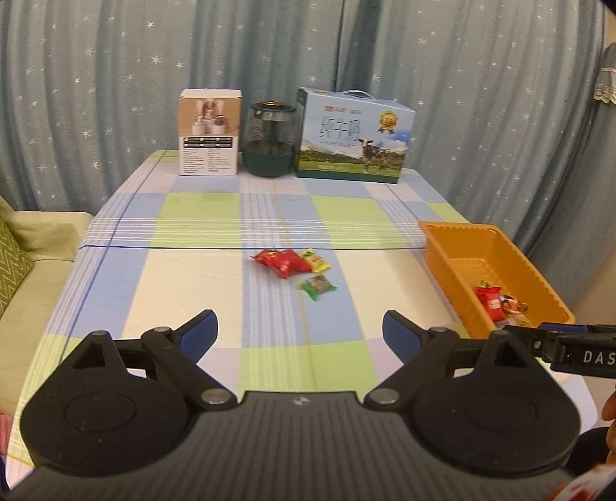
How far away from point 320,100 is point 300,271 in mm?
388

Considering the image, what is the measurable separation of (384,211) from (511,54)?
90.3 cm

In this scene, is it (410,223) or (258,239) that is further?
(410,223)

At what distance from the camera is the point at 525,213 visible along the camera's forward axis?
1.008 metres

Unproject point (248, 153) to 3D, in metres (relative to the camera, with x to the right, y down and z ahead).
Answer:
(-0.117, -0.204, 0.621)

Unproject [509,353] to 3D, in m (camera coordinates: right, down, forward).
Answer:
(0.069, 0.036, 0.071)

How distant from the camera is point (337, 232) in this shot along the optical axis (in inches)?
20.02

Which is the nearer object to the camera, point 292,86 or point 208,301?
point 208,301

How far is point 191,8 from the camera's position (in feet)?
1.740

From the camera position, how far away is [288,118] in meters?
0.586

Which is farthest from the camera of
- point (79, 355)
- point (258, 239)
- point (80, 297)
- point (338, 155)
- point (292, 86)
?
point (292, 86)

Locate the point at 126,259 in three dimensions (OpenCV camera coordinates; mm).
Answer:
(-264, 24, 378)

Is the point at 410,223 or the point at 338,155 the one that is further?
the point at 338,155

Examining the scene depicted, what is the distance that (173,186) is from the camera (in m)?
0.562

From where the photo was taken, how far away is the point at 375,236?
0.516 metres

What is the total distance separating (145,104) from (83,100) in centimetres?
21.8

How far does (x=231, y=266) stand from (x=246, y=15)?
2.218 ft

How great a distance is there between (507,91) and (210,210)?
1144 mm

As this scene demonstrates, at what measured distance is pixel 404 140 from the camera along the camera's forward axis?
2.144 feet

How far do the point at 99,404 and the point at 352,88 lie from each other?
0.915 m

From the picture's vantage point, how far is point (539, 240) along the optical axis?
1132 mm

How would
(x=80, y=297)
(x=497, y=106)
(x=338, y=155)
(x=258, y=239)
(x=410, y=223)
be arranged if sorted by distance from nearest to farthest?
(x=80, y=297) < (x=258, y=239) < (x=410, y=223) < (x=338, y=155) < (x=497, y=106)

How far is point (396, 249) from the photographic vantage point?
0.491m
